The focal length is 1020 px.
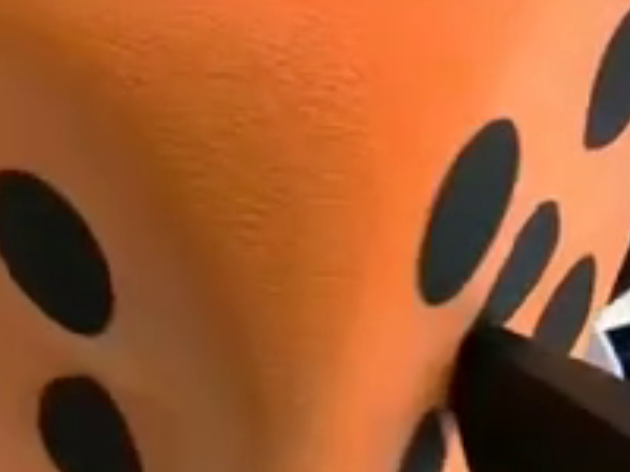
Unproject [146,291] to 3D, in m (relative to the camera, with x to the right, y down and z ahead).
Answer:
(-0.014, 0.005, 0.087)

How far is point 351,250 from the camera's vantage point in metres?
0.084

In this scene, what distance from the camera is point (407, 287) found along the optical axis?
9.1cm

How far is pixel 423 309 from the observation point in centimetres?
9.5

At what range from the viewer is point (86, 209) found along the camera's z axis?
0.086 meters

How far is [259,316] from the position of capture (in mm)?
85

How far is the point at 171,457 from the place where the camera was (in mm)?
98

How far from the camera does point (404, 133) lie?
0.271ft

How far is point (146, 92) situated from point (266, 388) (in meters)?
0.028

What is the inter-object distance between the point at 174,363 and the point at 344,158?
24 mm

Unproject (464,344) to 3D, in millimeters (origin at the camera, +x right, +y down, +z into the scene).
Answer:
(14, 11, 110)

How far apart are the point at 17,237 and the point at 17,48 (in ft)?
0.066

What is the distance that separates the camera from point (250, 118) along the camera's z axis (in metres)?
0.078

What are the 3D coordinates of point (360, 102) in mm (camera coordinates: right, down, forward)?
(3, -10, 80)

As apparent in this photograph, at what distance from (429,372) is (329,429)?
0.55 inches

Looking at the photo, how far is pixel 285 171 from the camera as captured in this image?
0.263 ft

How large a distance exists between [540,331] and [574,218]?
0.61 inches

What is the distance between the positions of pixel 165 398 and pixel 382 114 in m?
0.033
